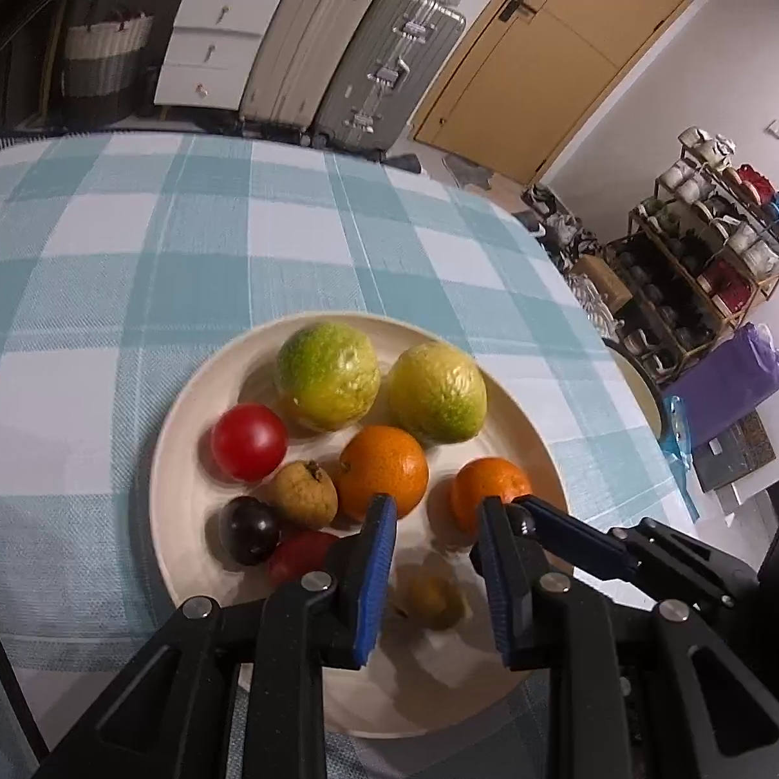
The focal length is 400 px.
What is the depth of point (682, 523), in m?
0.355
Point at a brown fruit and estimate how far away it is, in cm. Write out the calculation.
Position in the image: (304, 495)
Edges: (284, 465), (325, 525)
Size in the image = √((325 - 284)² + (525 - 465)²) = 73 px
Real size ≈ 3.1 cm
Depth = focal length × real size / size in the image = 400 × 3.1 / 73 = 17.0 cm
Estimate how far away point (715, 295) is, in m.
1.412
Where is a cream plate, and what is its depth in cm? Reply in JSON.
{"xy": [422, 681], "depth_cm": 15.4}
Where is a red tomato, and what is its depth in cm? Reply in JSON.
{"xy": [250, 437], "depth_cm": 15.7}
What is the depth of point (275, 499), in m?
0.156
